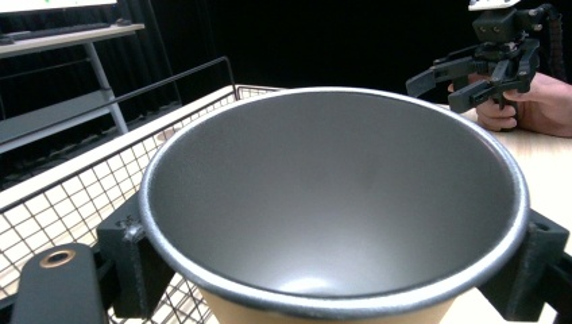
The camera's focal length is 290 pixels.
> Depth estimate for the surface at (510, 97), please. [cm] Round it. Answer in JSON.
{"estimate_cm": 32}
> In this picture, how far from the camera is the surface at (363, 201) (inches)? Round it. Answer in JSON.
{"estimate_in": 4}
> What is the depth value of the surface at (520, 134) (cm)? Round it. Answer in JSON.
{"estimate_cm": 37}
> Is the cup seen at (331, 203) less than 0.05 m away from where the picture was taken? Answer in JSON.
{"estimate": false}
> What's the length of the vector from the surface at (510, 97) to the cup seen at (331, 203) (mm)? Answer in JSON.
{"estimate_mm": 315}
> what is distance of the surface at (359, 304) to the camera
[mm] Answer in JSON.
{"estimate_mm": 41}
